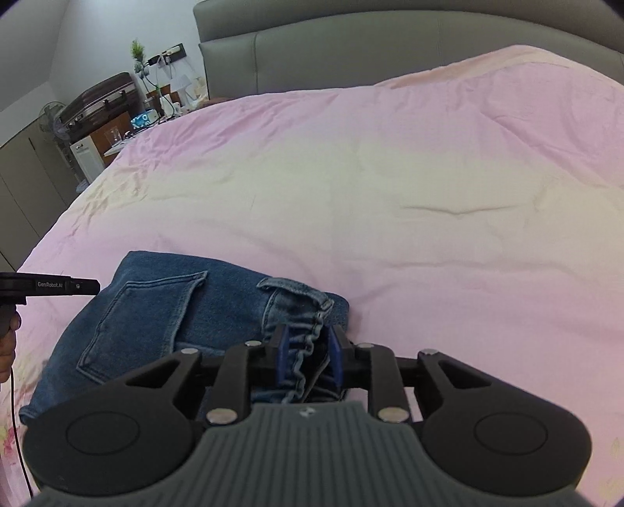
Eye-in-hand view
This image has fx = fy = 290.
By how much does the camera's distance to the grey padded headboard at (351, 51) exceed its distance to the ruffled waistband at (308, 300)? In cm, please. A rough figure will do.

49

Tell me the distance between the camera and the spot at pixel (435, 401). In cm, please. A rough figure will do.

7

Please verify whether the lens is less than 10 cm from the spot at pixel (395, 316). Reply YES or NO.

NO

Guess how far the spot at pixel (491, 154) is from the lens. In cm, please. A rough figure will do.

33

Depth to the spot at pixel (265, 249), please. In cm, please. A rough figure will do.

30

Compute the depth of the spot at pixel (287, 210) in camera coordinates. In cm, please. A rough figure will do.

33

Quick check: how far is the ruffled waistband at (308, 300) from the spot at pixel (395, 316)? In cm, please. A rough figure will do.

8

